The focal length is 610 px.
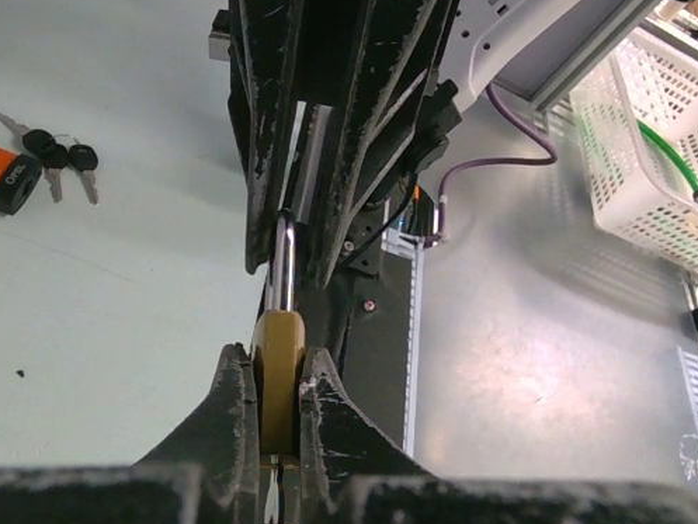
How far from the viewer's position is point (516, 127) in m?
0.794

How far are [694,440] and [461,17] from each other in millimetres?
482

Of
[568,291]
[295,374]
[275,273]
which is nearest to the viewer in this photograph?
[295,374]

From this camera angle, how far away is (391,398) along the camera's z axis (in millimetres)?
484

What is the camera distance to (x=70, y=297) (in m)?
0.407

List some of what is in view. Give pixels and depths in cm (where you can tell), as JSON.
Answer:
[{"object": "silver shackle", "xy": [284, 262], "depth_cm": 14.5}, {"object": "small key", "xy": [270, 514]}]

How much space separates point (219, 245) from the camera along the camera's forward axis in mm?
491

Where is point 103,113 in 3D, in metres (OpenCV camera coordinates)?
(-0.211, -0.128, 0.504)

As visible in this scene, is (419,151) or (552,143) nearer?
(419,151)

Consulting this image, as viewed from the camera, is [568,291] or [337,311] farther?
[568,291]

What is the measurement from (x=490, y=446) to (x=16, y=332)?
0.377 m

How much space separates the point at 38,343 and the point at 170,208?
15.6 cm

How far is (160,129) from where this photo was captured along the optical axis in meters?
0.525

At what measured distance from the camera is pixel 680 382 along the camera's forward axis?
26.61 inches

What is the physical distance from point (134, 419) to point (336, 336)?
0.573ft

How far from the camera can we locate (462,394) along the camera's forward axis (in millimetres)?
524

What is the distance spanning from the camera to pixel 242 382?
111 mm

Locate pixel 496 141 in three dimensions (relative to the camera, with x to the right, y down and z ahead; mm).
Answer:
(176, -146, 756)
